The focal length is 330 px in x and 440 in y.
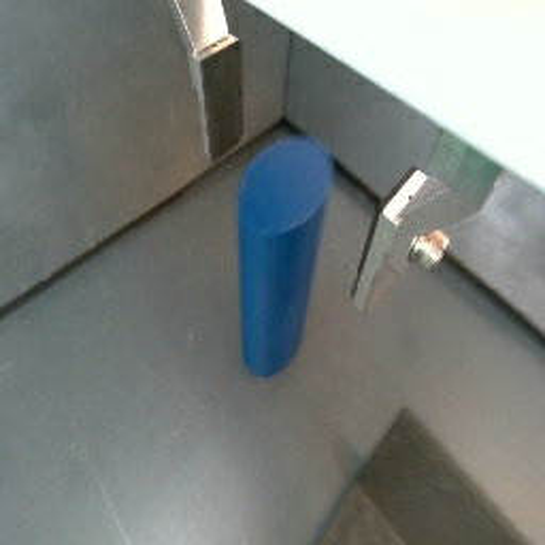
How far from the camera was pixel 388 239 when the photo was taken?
10.8 cm

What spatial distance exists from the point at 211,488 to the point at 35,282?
0.16m

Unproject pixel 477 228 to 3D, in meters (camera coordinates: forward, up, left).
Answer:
(0.242, 0.025, -0.155)

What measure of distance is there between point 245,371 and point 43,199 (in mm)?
164

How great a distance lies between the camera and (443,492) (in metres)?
0.15

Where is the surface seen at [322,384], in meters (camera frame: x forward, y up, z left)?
(0.210, -0.052, -0.036)

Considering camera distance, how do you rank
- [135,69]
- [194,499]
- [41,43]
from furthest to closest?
1. [135,69]
2. [41,43]
3. [194,499]

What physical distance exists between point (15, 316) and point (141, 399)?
0.339 ft

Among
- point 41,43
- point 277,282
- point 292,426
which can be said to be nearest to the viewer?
point 277,282

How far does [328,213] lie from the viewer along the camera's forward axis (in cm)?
28.1

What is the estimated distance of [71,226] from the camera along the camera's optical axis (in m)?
0.24

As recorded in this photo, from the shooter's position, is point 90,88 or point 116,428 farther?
point 90,88

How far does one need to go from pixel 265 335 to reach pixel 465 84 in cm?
13.2

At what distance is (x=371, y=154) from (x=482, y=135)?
23.0cm

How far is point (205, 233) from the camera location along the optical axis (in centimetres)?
26.6

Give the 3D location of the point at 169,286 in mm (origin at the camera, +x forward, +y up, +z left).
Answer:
(241, -6, 70)

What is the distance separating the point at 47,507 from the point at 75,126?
0.598 ft

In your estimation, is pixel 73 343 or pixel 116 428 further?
pixel 73 343

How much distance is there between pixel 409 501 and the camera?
163 mm

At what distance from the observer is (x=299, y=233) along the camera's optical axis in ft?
0.45

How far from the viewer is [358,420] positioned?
0.20 metres

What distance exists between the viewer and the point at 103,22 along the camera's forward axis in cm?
23.9
